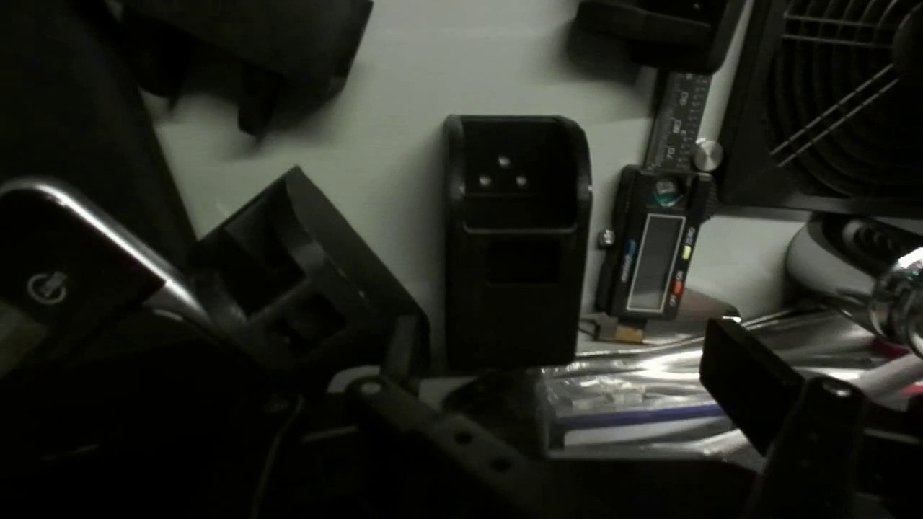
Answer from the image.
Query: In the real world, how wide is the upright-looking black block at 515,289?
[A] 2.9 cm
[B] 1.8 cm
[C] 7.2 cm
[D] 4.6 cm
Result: D
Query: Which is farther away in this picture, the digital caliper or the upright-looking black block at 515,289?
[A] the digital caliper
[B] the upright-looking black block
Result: A
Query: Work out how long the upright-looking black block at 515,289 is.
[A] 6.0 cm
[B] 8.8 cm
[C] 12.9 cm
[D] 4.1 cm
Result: B
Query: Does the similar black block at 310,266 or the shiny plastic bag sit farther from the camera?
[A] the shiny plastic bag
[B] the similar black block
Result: A
